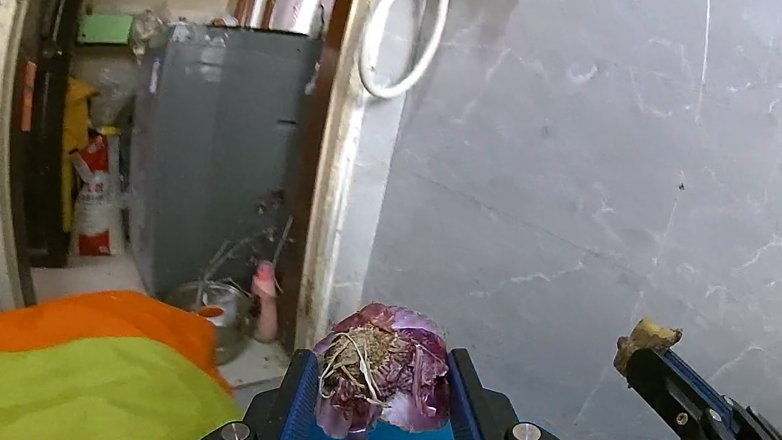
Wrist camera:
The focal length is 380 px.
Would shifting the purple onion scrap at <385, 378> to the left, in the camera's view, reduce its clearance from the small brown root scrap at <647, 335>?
No

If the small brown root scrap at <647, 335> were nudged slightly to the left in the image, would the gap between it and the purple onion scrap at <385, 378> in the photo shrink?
Yes

